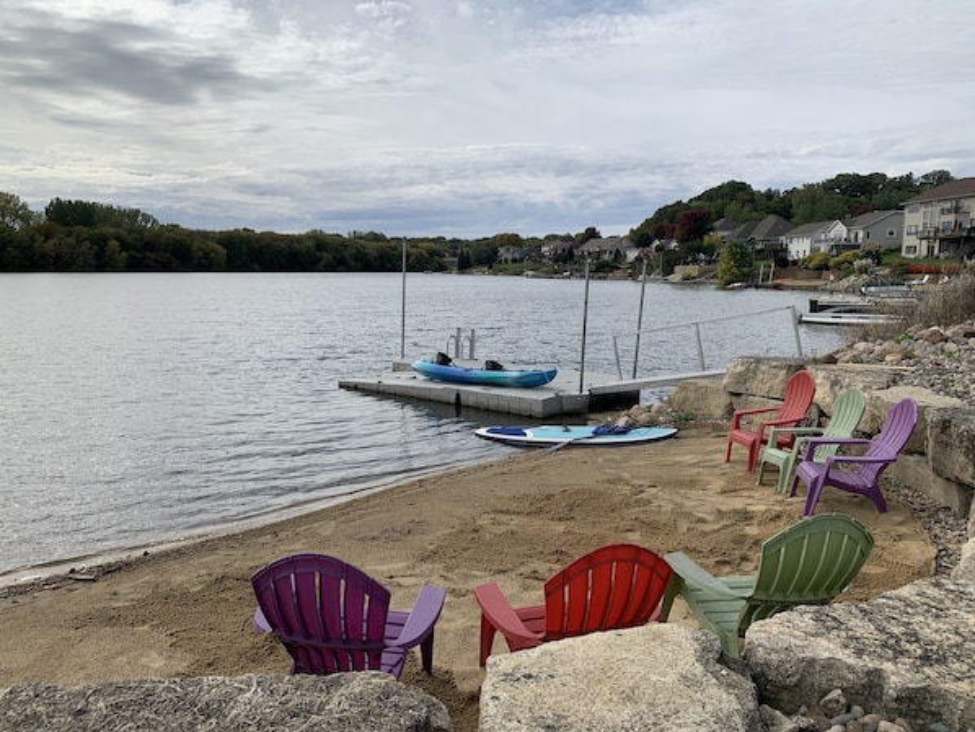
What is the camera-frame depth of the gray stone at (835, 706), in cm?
258.2
